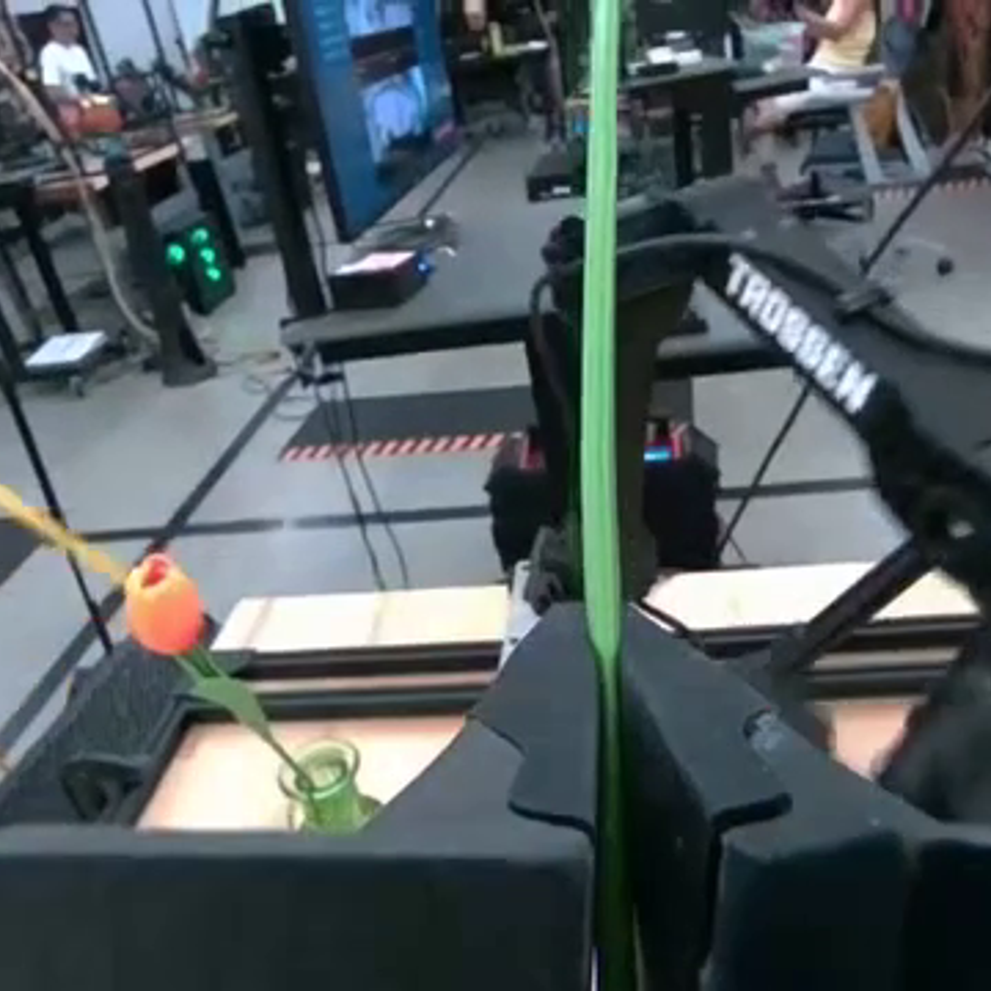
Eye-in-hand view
1. What is the position of the orange bloom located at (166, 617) in m, measured from the camera along the axes x right, y down, z forward?
-0.155, 0.051, 0.397
2. Assuming the axes x right, y down, z forward, what is the location of the green vase in m relative to the camera?
-0.111, 0.184, 0.540
